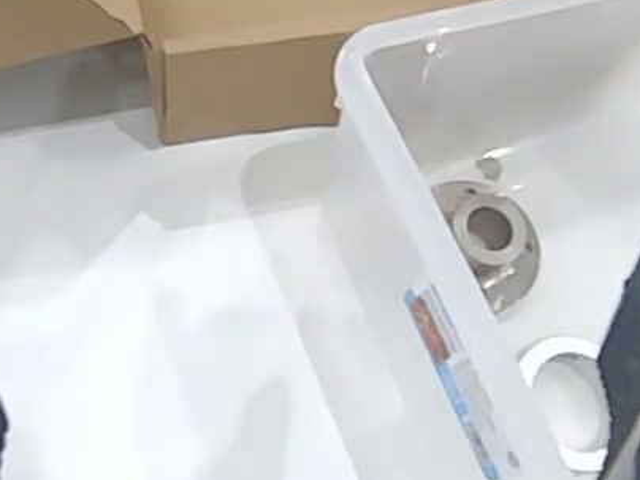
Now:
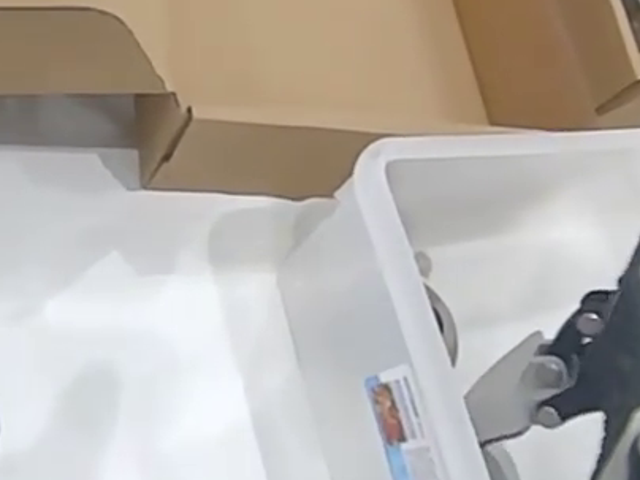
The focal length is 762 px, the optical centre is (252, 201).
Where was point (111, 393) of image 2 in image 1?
[154, 354]
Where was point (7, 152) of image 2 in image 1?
[20, 136]
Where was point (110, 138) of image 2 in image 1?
[127, 101]
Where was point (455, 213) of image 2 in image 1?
[507, 99]
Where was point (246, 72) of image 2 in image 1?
[261, 3]
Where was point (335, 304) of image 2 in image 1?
[362, 221]
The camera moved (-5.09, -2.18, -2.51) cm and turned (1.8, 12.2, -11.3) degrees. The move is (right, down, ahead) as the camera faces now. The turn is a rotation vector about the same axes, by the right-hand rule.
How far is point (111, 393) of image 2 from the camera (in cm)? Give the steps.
Same point in image 1: (154, 354)
Lens distortion: small
Corrected for the turn = (154, 354) rotated by (-1.8, -12.2, 11.3) degrees = (-52, 348)
Parallax in x = -52 - 111 = -163 px
Pixels from centre = -52 - 252 = -304 px
Depth = (focal length * move right - pixels from centre * move ahead) / parallax = (762 * (-5.09) - (-304) * (-2.51)) / (-163) = (-3878.58 - 763.04) / (-163) = -4641.62 / (-163) = 28.5 cm
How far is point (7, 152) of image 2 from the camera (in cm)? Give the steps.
Same point in image 1: (20, 136)
Lens distortion: small
Corrected for the turn = (20, 136) rotated by (-1.8, -12.2, 11.3) degrees = (-153, 90)
Parallax in x = -153 - 7 = -160 px
Pixels from centre = -153 - 252 = -405 px
Depth = (focal length * move right - pixels from centre * move ahead) / parallax = (762 * (-5.09) - (-405) * (-2.51)) / (-160) = (-3878.58 - 1016.55) / (-160) = -4895.13 / (-160) = 30.6 cm
